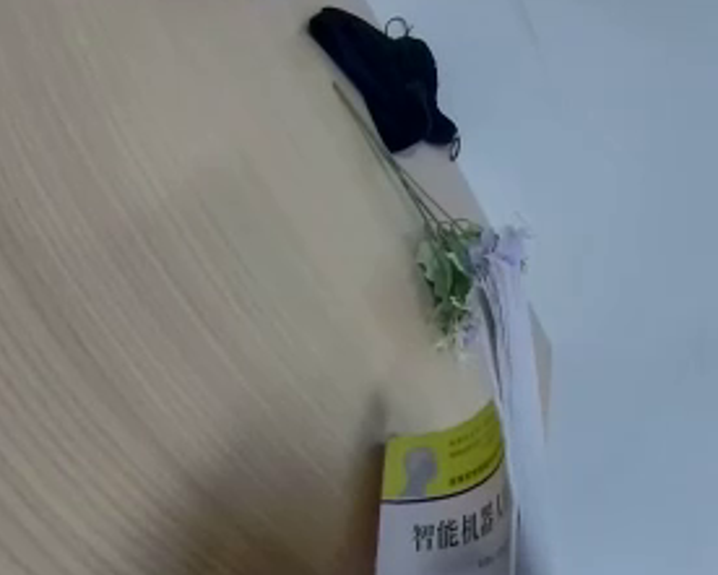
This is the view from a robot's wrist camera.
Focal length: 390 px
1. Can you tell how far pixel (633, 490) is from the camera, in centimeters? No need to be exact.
74
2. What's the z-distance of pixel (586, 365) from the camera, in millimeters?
712
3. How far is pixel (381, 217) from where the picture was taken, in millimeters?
402
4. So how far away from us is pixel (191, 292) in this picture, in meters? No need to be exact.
0.21
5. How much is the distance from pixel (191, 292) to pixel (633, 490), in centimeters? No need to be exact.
105
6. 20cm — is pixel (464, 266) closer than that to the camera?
No
